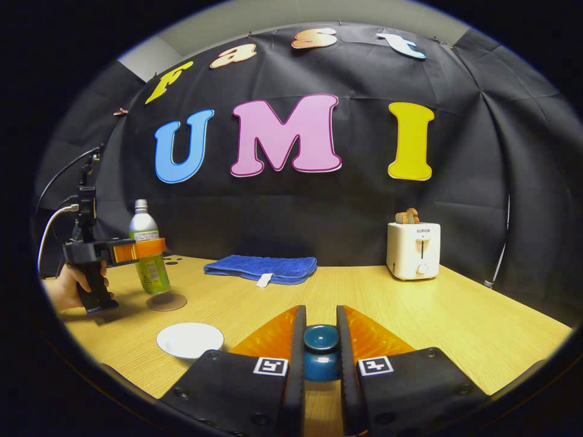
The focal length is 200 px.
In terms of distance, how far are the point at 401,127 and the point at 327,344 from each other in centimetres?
66.1

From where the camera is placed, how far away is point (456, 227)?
0.48m

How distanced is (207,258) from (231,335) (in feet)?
1.96

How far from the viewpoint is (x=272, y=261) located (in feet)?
2.19

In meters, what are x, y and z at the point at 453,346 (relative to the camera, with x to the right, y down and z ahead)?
(0.199, 0.191, 0.127)

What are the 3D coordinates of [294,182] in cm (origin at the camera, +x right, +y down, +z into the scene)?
(0.7, -13.3, 62.2)

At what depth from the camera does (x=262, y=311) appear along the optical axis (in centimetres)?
33.1

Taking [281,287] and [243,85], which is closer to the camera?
[281,287]

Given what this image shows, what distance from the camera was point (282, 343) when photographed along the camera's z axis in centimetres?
8.6

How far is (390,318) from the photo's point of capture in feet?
0.84

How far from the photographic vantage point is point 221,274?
0.59m

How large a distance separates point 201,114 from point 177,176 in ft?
0.97

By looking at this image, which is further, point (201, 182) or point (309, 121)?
point (201, 182)

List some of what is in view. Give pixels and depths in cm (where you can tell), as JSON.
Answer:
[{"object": "towel", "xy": [262, 268], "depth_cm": 59.9}, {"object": "coaster", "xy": [166, 302], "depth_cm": 32.3}, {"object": "white saucer", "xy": [190, 339]}, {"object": "lid", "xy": [320, 346], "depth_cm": 8.5}, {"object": "bottle", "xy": [153, 276]}]

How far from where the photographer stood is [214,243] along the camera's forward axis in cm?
73.8

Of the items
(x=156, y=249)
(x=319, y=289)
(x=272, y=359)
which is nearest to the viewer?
(x=272, y=359)

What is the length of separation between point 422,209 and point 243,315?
0.64m

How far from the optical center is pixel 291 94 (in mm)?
545
